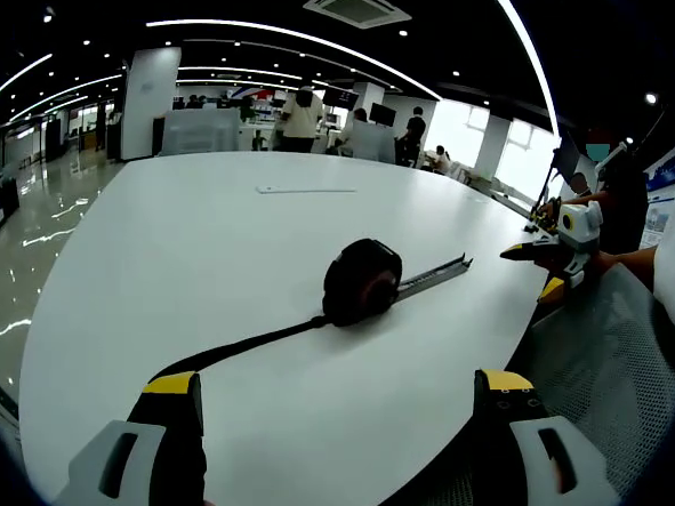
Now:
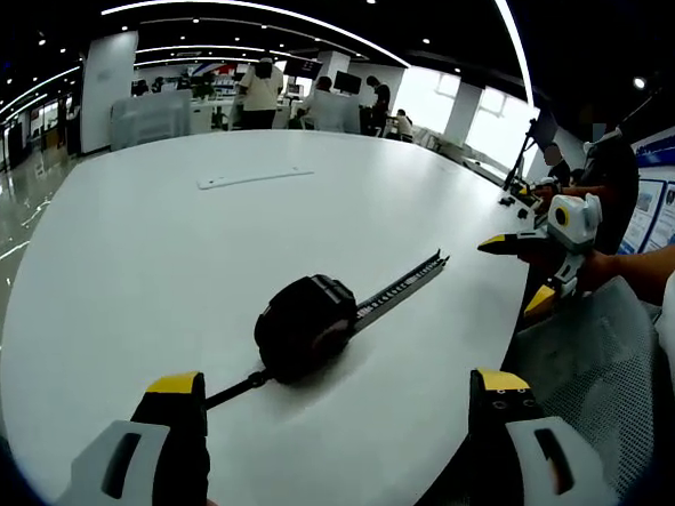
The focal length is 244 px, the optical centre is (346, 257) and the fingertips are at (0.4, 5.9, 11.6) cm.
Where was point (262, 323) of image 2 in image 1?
[329, 272]
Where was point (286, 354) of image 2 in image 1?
[342, 302]
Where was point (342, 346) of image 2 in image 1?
[386, 307]
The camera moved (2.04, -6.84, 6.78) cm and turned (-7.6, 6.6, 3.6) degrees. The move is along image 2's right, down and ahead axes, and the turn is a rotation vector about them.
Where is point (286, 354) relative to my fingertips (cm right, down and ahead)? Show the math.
Match in image 1: (342, 302)
Lens distortion: too large to triangulate
Depth by eye ~ 16.3 cm
Right of the camera ~ -4.4 cm
Down from the camera ~ 7.1 cm
From the fingertips = (right, down, depth) - fingertips = (-4.4, 7.1, 16.3) - (0.4, 5.9, 11.6) = (-4.8, 1.2, 4.7) cm
If I closed now, would that point be between the fingertips? no
